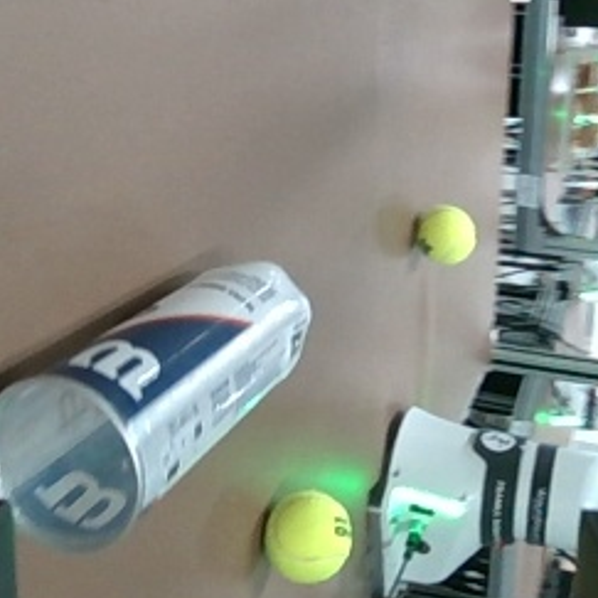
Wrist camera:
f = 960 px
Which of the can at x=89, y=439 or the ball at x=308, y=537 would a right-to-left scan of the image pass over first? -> The ball
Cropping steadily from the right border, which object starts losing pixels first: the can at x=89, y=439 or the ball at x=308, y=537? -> The ball
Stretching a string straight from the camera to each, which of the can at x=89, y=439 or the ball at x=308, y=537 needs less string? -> The can
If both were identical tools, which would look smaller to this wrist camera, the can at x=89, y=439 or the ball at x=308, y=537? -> The ball
